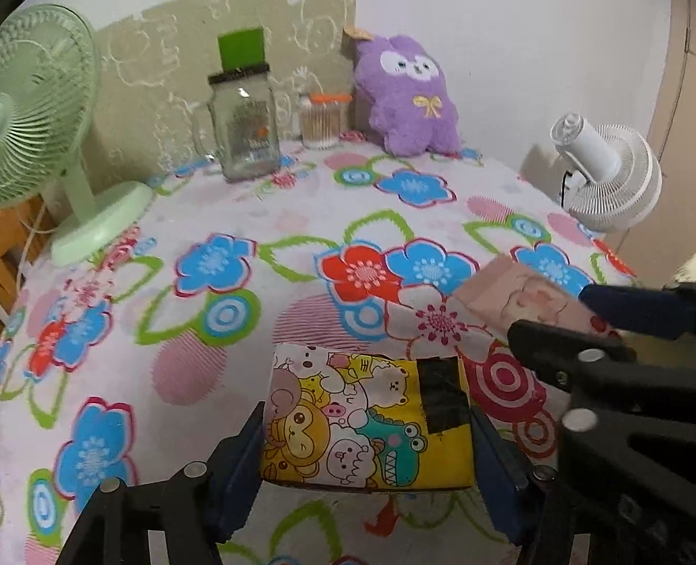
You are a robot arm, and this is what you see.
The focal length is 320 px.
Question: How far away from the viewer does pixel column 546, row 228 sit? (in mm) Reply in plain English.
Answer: Pixel column 546, row 228 lies at roughly 282 mm from the camera.

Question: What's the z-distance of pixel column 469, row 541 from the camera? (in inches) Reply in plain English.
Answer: From the lens, pixel column 469, row 541 is about 3.9 in away.

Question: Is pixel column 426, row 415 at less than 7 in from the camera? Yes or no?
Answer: Yes

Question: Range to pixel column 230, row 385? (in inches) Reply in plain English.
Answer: Pixel column 230, row 385 has a depth from the camera of 6.5 in.

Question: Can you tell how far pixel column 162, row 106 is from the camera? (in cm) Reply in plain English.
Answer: The distance between the lens and pixel column 162, row 106 is 36.2 cm.

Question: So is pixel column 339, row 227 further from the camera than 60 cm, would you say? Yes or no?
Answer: No

